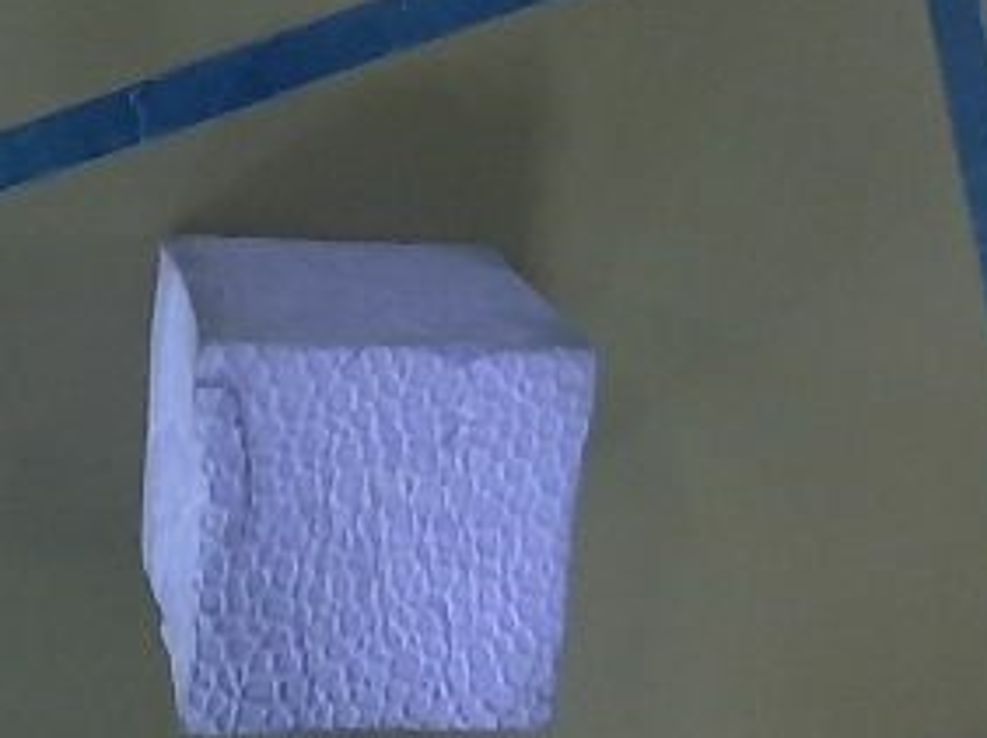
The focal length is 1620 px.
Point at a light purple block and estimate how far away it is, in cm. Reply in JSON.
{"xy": [372, 407], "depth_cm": 22.1}
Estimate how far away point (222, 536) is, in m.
0.220
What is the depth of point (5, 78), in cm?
26.7
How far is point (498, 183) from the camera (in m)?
0.282
